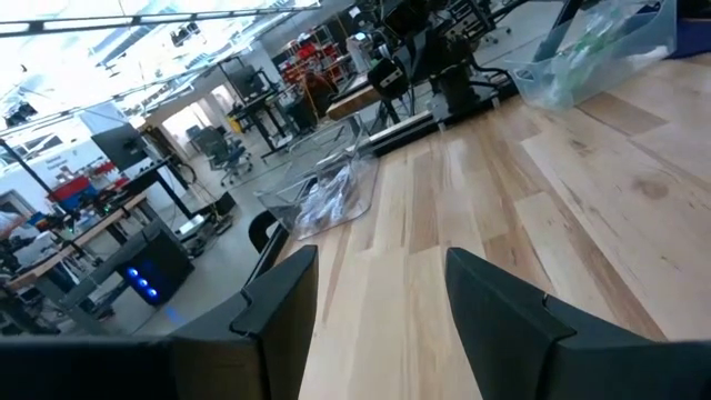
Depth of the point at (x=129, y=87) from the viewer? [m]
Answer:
4.78 m
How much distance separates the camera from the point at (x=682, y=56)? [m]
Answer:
0.48 m
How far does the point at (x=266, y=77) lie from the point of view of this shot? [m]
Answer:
5.32 m
